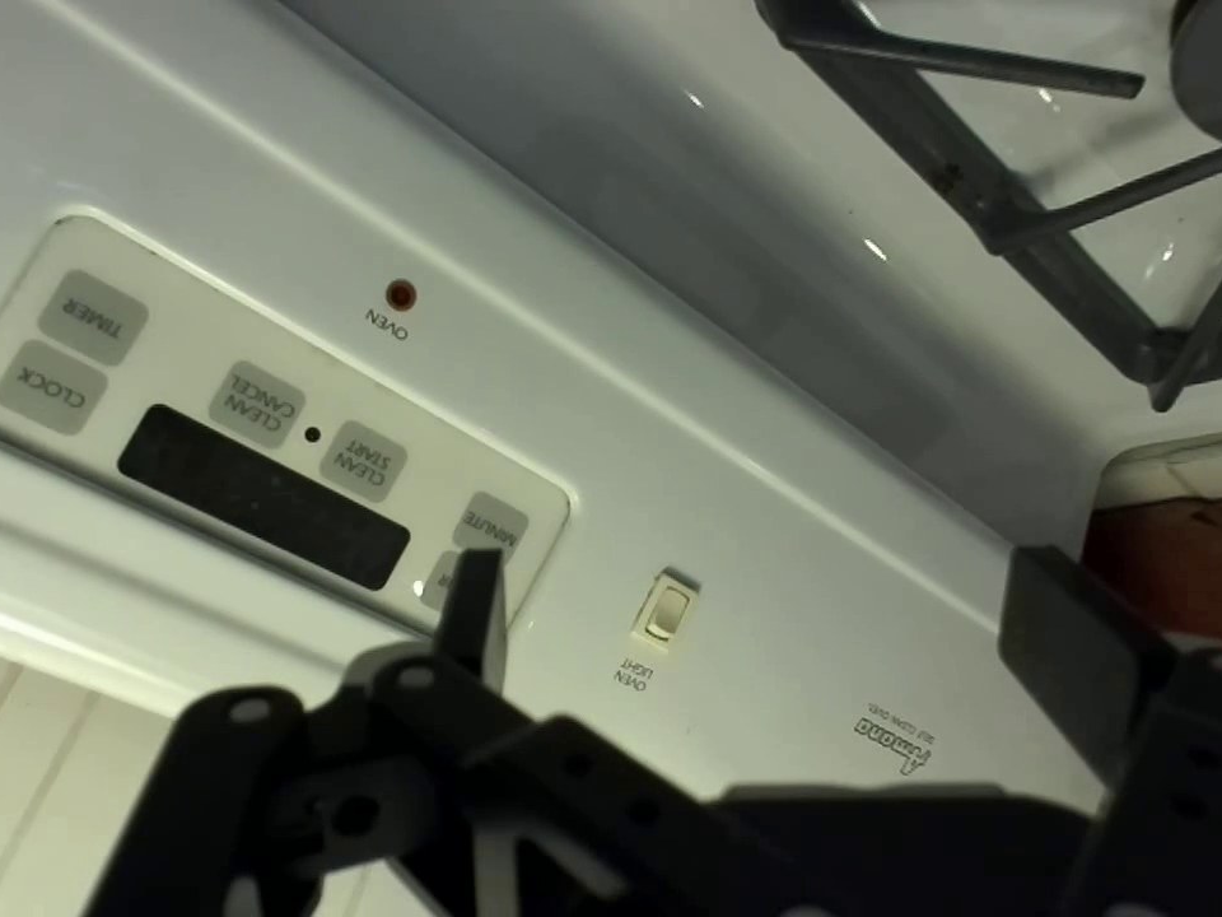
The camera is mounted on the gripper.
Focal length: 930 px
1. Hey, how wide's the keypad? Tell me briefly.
5.1cm
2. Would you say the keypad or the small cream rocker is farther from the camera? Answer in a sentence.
The small cream rocker is further.
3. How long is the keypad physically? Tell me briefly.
14.4cm or so.
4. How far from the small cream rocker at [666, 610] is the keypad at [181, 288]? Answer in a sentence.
They're about 16.0cm apart.
